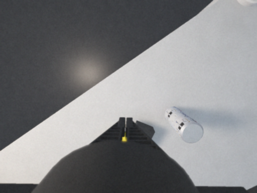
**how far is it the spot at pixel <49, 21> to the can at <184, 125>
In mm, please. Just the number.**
1386

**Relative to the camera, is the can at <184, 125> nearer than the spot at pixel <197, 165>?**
Yes

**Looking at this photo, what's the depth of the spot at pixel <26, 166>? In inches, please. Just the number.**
17.6

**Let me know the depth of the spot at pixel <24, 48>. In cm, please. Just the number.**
112.7

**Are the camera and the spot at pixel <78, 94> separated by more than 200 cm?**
No

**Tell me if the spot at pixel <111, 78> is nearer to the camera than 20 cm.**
No

